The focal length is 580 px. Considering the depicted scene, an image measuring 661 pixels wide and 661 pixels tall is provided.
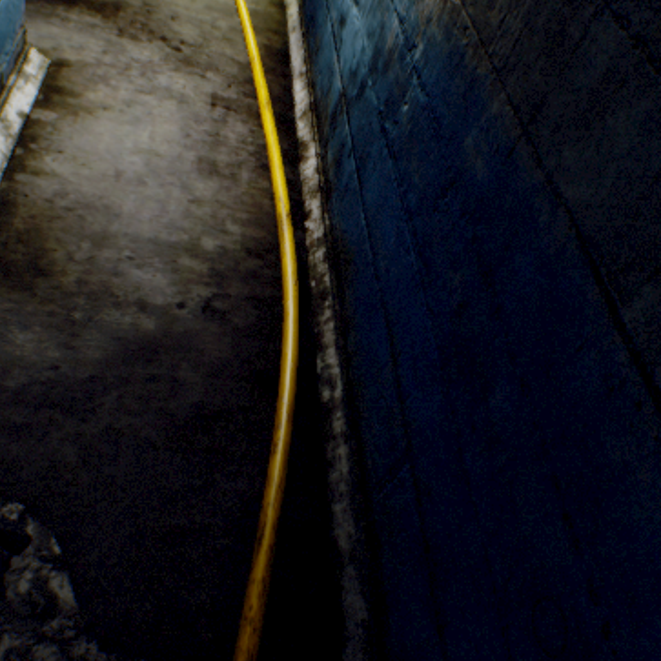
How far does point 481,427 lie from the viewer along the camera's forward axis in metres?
1.55

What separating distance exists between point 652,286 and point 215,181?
2.84 meters

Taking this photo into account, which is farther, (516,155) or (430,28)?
(430,28)

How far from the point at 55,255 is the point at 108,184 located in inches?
22.8

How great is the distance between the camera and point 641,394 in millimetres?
1042

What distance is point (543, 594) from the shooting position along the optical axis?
4.09 ft

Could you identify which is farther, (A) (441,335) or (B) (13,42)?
(B) (13,42)

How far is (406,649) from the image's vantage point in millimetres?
1816

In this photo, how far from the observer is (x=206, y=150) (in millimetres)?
3604

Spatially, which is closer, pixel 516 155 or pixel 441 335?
pixel 516 155

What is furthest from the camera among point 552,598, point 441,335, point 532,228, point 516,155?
point 441,335

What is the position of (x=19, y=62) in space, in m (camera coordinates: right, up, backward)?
(-1.68, 1.47, -3.29)

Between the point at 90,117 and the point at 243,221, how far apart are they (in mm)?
1095

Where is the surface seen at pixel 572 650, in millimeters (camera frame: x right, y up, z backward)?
(487, -637, -1146)

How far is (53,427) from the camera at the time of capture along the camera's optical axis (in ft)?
7.58

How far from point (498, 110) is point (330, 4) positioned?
279 centimetres

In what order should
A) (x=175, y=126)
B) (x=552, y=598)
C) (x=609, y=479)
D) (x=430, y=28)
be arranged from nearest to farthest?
1. (x=609, y=479)
2. (x=552, y=598)
3. (x=430, y=28)
4. (x=175, y=126)

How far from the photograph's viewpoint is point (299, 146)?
3.86 m

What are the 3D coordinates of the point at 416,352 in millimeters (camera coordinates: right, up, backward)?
(303, -72, -1993)

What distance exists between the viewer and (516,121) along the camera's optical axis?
60.9 inches

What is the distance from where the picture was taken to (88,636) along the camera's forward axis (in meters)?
1.93

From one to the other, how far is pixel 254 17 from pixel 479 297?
4.26 meters

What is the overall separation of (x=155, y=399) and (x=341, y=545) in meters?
0.96
